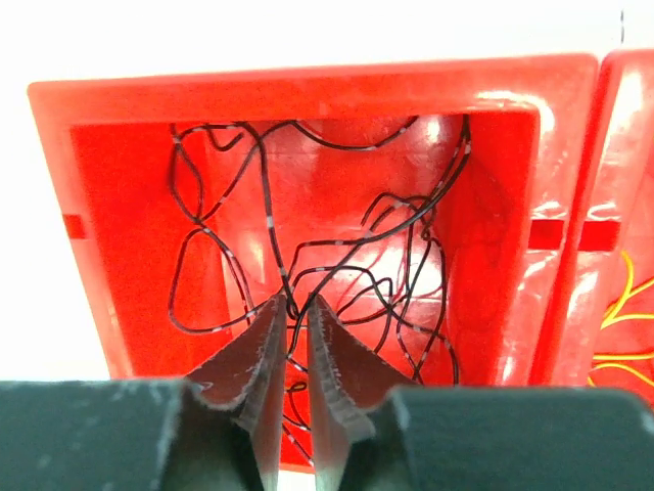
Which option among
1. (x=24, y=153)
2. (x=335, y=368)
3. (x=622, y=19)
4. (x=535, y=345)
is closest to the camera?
(x=335, y=368)

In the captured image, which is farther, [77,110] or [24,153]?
[24,153]

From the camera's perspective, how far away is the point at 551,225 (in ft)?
0.314

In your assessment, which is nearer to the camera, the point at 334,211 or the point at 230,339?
the point at 334,211

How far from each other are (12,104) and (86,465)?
0.661 ft

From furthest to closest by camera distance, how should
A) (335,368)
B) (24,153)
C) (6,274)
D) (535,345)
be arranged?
(6,274) → (24,153) → (535,345) → (335,368)

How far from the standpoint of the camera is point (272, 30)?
0.153 meters

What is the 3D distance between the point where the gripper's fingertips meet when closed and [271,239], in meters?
0.040

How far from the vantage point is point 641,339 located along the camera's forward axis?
187 mm

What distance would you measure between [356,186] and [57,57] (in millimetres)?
127

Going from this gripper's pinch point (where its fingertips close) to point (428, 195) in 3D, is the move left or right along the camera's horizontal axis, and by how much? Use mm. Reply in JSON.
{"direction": "right", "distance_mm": 52}

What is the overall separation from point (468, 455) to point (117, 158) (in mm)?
120

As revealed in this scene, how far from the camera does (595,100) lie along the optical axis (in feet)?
0.288

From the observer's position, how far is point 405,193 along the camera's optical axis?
173 millimetres

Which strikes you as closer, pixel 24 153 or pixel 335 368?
pixel 335 368

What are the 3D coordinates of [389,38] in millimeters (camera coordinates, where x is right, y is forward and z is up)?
(21, 151, 71)

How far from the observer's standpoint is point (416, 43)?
5.94 inches

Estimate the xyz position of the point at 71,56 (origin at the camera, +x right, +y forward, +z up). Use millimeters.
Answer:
(-101, 163, 74)

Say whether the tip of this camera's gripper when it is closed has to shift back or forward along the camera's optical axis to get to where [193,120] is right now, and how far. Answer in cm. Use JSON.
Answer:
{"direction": "back", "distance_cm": 5.1}

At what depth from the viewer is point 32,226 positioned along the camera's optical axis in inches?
7.80

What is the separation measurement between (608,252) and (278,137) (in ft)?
0.378

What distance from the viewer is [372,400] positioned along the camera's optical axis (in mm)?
66

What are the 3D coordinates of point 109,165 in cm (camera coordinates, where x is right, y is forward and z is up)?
(-6.1, 11.7, 2.2)

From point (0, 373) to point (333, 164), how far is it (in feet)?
0.768

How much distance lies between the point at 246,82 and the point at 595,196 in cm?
7.6

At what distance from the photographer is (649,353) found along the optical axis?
188mm

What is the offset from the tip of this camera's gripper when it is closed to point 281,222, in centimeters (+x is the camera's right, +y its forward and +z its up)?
(-0.6, 3.3, 2.7)
